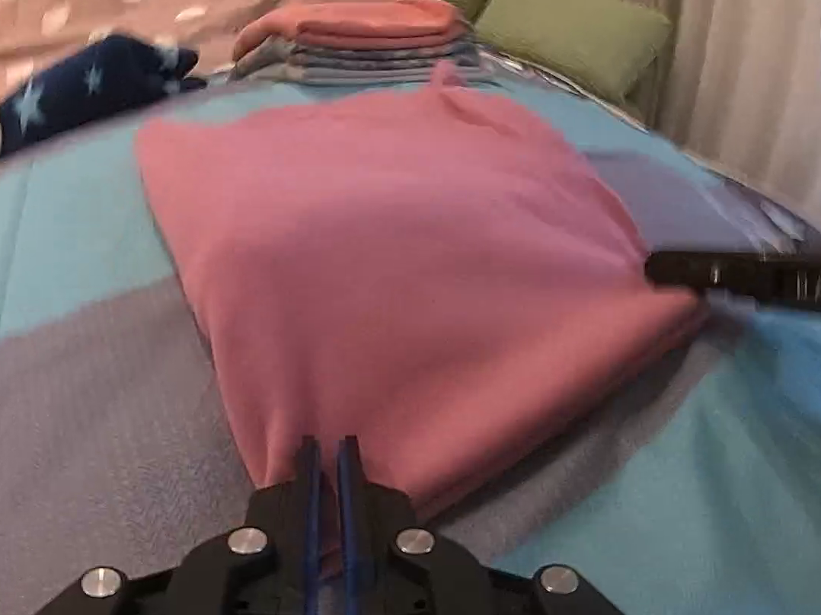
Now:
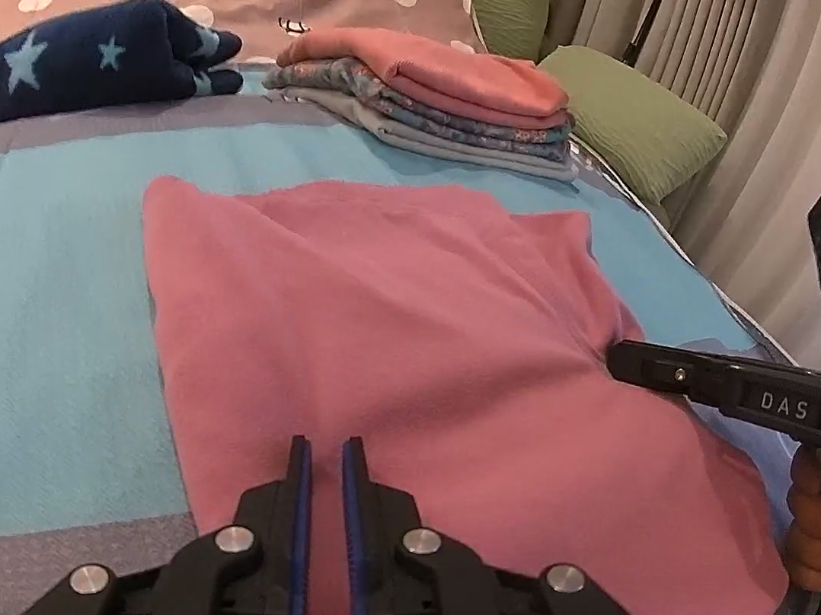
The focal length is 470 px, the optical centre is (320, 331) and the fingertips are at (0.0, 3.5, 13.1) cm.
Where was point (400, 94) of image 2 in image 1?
[311, 45]
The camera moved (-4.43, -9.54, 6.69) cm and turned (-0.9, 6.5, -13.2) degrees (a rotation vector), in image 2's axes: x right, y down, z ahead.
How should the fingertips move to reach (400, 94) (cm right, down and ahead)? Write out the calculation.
Match in image 1: (311, 45)
Lens distortion: large, but it has little effect on this depth
With the camera's turn undone = (311, 45) rotated by (0.9, -6.5, 13.2) degrees = (325, 34)
Disparity in x = 325 − 400 = -75 px
Pixels from centre = 325 − 320 = 5 px
Depth = (focal length × move right − pixels from centre × move ahead) ÷ disparity = (470 × (-4.43) − 5 × 6.69) ÷ (-75) = (-2082.1 − 33.45) ÷ (-75) = -2115.55 ÷ (-75) = 28.2 cm
Right of the camera ≈ 5.4 cm
Down from the camera ≈ -15.9 cm
Offset = (right, down, depth) − fingertips = (5.4, -15.9, 28.2) − (0.0, 3.5, 13.1) = (5.4, -19.4, 15.1) cm
Between the fingers? no
